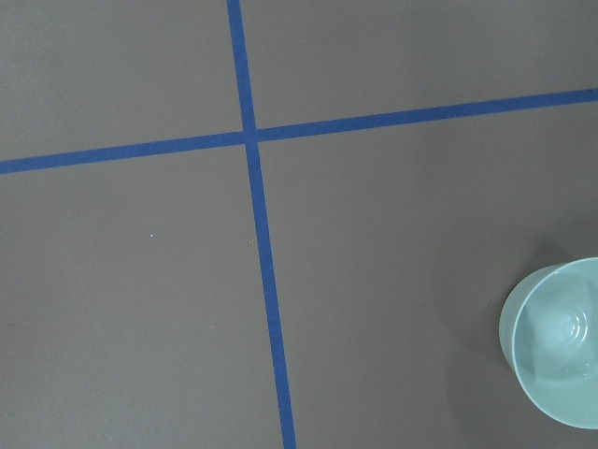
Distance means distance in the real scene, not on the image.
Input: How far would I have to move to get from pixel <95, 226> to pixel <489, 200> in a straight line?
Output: 30.7 cm
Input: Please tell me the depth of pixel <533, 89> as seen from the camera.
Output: 33.4 cm
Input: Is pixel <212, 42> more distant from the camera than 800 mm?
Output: nope
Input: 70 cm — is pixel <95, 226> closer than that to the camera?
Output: yep
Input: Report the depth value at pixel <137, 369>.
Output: 34.4 cm
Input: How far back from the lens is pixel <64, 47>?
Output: 33.3 cm
